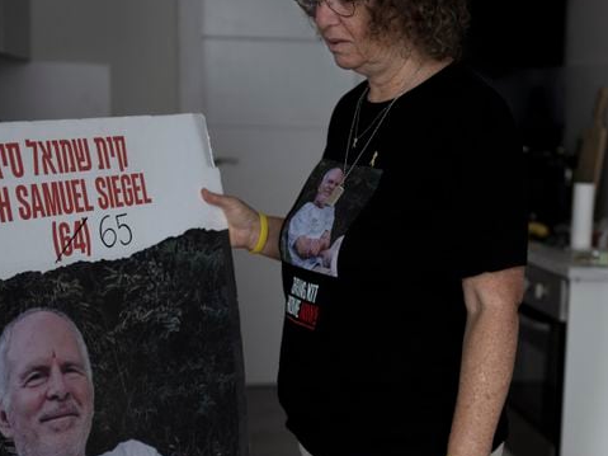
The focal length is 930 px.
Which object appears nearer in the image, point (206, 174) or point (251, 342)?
point (206, 174)

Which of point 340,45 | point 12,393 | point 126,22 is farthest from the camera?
point 126,22

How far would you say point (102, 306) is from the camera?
3.78 ft

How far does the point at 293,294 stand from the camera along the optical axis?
1341 mm

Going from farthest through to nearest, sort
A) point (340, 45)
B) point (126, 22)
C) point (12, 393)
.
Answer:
point (126, 22) > point (340, 45) > point (12, 393)

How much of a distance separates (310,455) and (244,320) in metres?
2.92

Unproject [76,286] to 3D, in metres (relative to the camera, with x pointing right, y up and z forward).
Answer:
(-0.27, -0.07, 1.13)

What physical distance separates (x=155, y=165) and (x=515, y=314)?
51 centimetres

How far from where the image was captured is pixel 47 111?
398 cm

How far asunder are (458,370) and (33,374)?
550 mm

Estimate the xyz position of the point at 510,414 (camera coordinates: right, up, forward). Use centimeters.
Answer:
(63, -57, 281)

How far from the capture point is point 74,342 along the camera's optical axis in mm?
1132

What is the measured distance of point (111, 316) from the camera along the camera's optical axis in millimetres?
1158

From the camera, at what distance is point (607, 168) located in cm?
326

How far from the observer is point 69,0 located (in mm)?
3978

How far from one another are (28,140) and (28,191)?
6 centimetres

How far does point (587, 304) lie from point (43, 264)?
1554 mm

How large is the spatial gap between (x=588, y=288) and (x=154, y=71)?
2.37 m

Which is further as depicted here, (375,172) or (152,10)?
(152,10)

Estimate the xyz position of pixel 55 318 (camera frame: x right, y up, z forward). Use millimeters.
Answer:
(-293, -107, 1117)

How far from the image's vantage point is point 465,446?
1200 millimetres

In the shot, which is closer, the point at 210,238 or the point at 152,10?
the point at 210,238

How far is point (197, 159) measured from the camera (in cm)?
125
